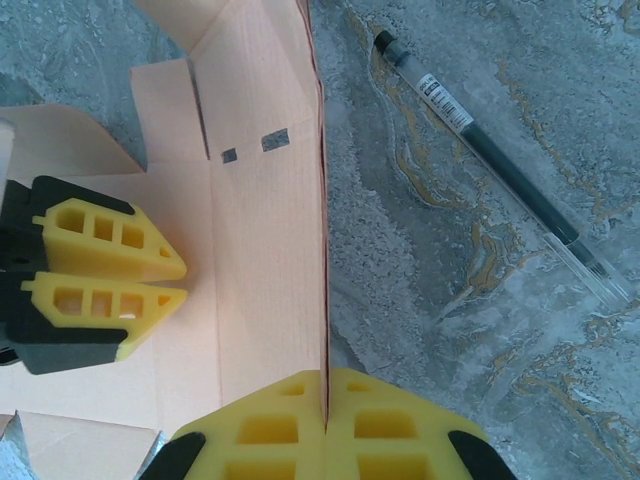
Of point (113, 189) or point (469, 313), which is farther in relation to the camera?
point (113, 189)

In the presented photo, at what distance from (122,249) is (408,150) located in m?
0.13

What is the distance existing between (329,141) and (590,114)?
0.10 metres

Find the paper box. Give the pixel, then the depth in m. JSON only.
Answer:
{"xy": [260, 250], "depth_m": 0.164}

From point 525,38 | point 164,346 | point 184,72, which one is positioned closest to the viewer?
point 525,38

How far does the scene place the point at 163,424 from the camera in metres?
0.21

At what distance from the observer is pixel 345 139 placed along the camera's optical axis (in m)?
0.17

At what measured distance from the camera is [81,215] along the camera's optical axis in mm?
158

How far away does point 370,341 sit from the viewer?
0.18m

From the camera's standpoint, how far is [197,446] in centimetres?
6.1

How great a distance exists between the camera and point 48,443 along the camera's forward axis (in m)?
0.23

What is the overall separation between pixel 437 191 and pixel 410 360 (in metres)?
0.08

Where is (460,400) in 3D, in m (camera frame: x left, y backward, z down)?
(-0.062, -0.173, 0.071)

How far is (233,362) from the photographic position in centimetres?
18.6

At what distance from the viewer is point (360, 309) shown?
0.591ft

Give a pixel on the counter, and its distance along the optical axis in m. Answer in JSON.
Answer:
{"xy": [420, 330], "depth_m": 0.174}

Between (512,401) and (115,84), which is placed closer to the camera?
(512,401)

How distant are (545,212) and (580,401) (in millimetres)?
81

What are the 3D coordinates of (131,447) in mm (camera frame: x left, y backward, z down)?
(110, -224, 120)
